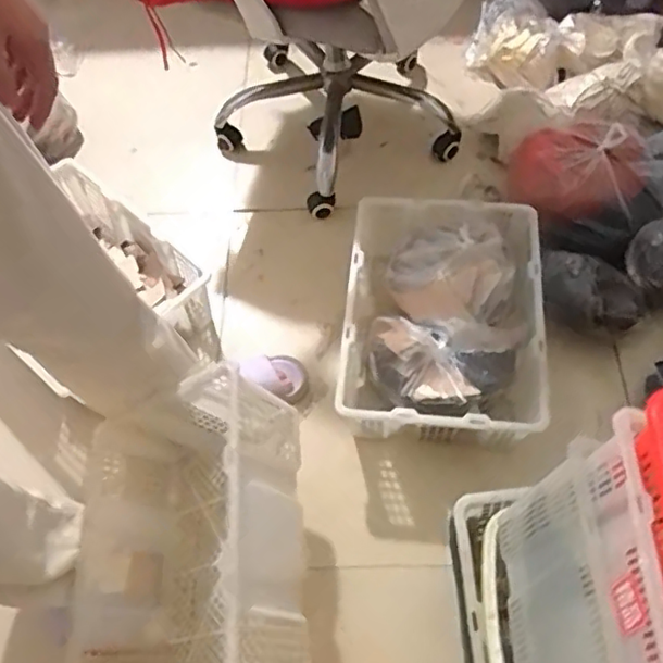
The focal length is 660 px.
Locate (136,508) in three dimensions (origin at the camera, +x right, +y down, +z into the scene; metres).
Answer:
(-0.335, 0.303, 1.146)

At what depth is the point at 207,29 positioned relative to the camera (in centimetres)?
183.1

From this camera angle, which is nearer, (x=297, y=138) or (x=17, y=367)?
(x=17, y=367)

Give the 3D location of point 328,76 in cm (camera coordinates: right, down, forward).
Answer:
(-0.6, -58.9, 151.2)

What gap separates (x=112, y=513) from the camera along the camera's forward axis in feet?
3.727

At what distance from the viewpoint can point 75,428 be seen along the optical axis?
1.299 meters

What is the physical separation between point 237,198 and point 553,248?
741mm

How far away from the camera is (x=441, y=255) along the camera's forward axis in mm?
1271

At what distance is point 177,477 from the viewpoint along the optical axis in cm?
116.5

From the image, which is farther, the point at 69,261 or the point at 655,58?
the point at 655,58

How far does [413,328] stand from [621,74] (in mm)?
870

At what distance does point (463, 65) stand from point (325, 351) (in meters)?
0.933

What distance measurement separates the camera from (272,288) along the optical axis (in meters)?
1.425

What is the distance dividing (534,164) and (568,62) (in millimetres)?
454

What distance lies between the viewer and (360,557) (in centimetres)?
113.5

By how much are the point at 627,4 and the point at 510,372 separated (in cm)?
127.7

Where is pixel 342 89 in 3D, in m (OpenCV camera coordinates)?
(0.026, -0.556, 1.504)

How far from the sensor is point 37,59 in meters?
0.532

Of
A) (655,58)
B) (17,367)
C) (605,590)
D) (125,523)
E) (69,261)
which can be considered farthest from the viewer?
(655,58)

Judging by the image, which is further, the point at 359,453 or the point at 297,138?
the point at 297,138

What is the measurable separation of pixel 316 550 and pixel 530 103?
1114 mm

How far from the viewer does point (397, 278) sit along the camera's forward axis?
1.291 m

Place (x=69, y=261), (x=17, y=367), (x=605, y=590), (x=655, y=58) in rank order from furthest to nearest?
(x=655, y=58) → (x=17, y=367) → (x=69, y=261) → (x=605, y=590)
